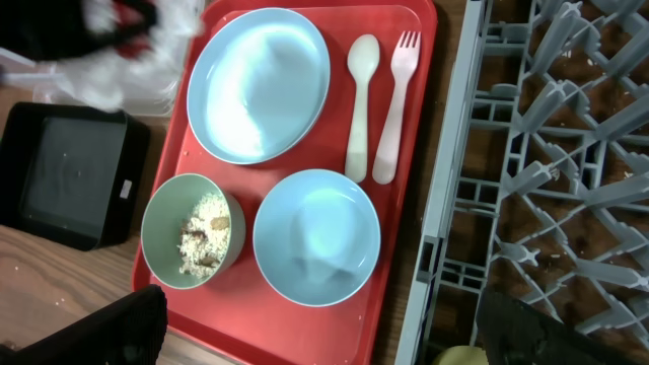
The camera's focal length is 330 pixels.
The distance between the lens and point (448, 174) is 21.0 cm.
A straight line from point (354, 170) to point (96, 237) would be 37.4 cm long.
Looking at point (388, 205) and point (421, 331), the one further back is point (388, 205).
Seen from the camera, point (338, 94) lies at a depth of 35.1 cm.
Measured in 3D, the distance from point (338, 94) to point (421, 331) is 23.8 cm.
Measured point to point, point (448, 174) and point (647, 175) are 10.6 cm apart.
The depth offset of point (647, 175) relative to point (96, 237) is -26.5 cm.
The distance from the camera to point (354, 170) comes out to 32.6 cm.
